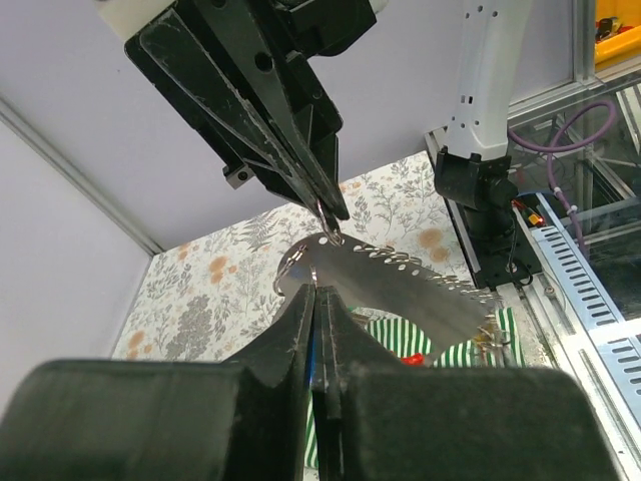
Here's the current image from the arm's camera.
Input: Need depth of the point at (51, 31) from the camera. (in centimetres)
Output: 67.9 centimetres
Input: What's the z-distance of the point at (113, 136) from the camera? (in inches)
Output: 32.2 inches
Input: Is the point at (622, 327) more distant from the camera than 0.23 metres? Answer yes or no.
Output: Yes
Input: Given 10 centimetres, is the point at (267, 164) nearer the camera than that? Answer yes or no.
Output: No
